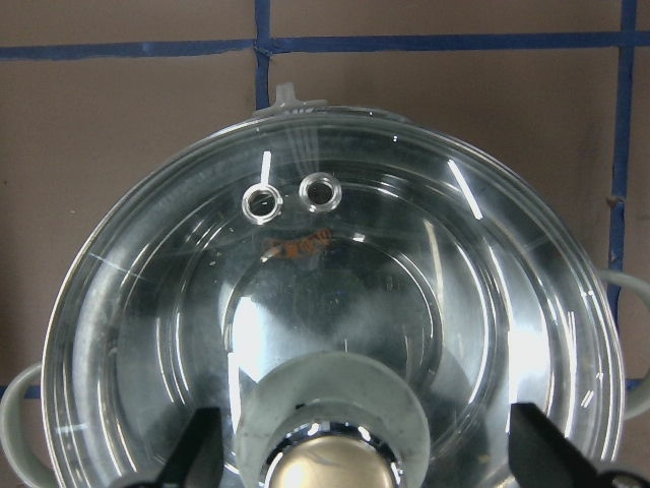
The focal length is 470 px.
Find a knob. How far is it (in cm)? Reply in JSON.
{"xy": [330, 469], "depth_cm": 13.8}
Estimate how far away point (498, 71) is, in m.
0.32
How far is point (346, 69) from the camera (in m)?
0.32
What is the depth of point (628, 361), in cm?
33.5
